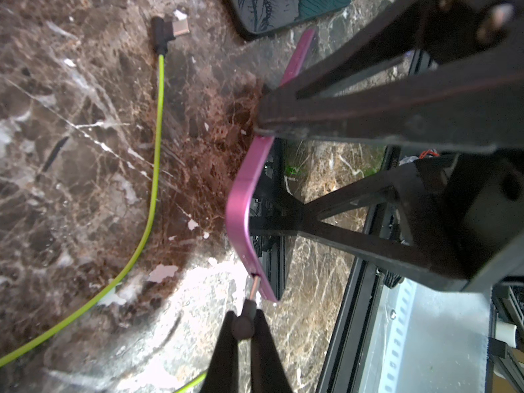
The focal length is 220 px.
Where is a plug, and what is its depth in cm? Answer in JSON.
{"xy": [167, 31], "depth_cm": 11.9}
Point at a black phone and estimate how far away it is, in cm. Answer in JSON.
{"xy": [260, 17], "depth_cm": 15.9}
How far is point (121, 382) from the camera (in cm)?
10.7
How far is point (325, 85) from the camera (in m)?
0.080
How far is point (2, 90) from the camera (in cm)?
9.0
